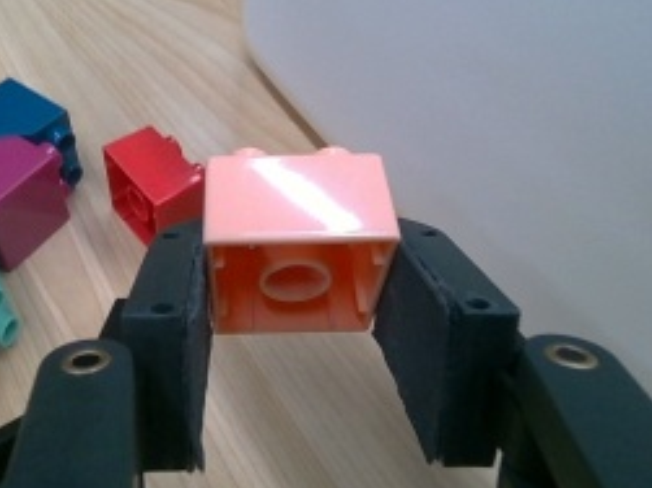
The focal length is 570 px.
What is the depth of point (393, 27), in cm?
16.0
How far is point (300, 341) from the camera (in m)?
0.178
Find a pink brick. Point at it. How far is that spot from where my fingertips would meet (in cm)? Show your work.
Where the fingertips would meet: at (292, 266), depth ≈ 11.2 cm
Pink brick: at (297, 245), depth ≈ 9.3 cm
Ahead = object depth - fingertip depth = 9.3 - 11.2 = -1.9 cm
Right of the fingertips ≈ -0.1 cm
Down from the fingertips ≈ -0.5 cm
Straight-line distance = √(ahead² + right² + down²) = √((-1.9)² + (-0.1)² + (-0.5)²) = 2.0 cm
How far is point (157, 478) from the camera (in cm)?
15.0
